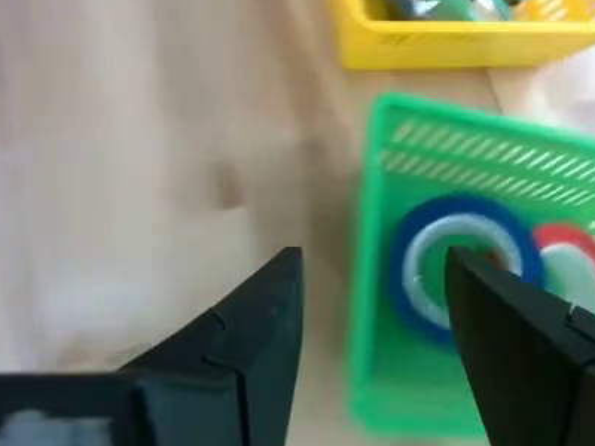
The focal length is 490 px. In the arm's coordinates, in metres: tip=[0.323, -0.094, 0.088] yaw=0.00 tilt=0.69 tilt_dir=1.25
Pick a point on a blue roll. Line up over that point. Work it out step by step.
Blue roll: at (411, 265)
Going straight down, the gripper lands at: (303, 304)
Gap right in the picture ~ 0.037 m
Gap up in the picture ~ 0.013 m
Picture right, in the arm's axes = (cos(yaw), sin(yaw)) = (cos(0.00), sin(0.00)) = (1.000, 0.000)
Picture up, in the arm's axes = (-sin(yaw), cos(yaw)) = (0.000, 1.000)
Move = gap right * picture right + gap up * picture up = 0.037 * (1.000, 0.000) + 0.013 * (0.000, 1.000) = (0.037, 0.013) m
Goal = tip + move = (0.323, -0.094) + (0.037, 0.013) = (0.360, -0.081) m
Distance to move = sqrt(0.037**2 + 0.013**2) = 0.039 m
Lined up before moving (within 0.02 m)? 0.039 >= 0.02, so no
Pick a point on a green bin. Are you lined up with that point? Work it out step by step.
Green bin: at (536, 244)
Going straight down, the gripper lands at: (303, 304)
Gap right in the picture ~ 0.090 m
Gap up in the picture ~ 0.023 m
Picture right, in the arm's axes = (cos(yaw), sin(yaw)) = (cos(0.00), sin(0.00)) = (1.000, 0.000)
Picture up, in the arm's axes = (-sin(yaw), cos(yaw)) = (0.000, 1.000)
Move = gap right * picture right + gap up * picture up = 0.090 * (1.000, 0.000) + 0.023 * (0.000, 1.000) = (0.090, 0.023) m
Goal = tip + move = (0.323, -0.094) + (0.090, 0.023) = (0.413, -0.071) m
Distance to move = sqrt(0.090**2 + 0.023**2) = 0.093 m
Lined up (within 0.02 m)? 0.093 >= 0.02, so no
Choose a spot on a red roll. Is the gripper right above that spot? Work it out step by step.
Red roll: at (580, 271)
Going straight down, the gripper lands at: (303, 304)
Gap right in the picture ~ 0.112 m
Gap up in the picture ~ 0.013 m
Picture right, in the arm's axes = (cos(yaw), sin(yaw)) = (cos(0.00), sin(0.00)) = (1.000, 0.000)
Picture up, in the arm's axes = (-sin(yaw), cos(yaw)) = (0.000, 1.000)
Move = gap right * picture right + gap up * picture up = 0.112 * (1.000, 0.000) + 0.013 * (0.000, 1.000) = (0.112, 0.013) m
Goal = tip + move = (0.323, -0.094) + (0.112, 0.013) = (0.435, -0.081) m
Distance to move = sqrt(0.112**2 + 0.013**2) = 0.113 m
Lined up (within 0.02 m)? 0.113 >= 0.02, so no
